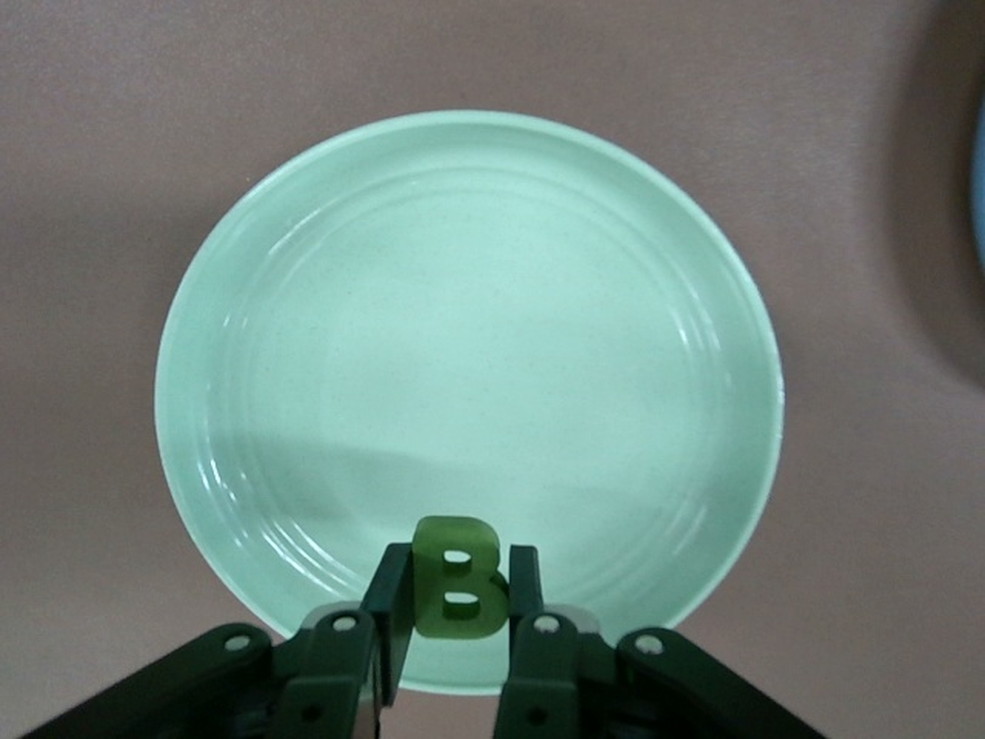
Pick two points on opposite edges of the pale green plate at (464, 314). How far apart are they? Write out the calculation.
True size ≈ 18.9 cm
Opposite edges: (158, 369), (781, 378)
Size in pixels = √((781 − 158)² + (378 − 369)²) = 623 px
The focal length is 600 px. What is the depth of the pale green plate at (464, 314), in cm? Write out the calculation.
Depth = focal length × true size ÷ size in pixels = 600 × 18.9 ÷ 623 = 18.2 cm
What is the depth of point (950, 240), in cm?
19.5
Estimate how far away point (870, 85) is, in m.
0.181
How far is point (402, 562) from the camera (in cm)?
15.0
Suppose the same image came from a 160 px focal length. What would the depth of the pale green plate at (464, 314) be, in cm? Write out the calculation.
Depth = focal length × true size ÷ size in pixels = 160 × 18.9 ÷ 623 = 4.9 cm
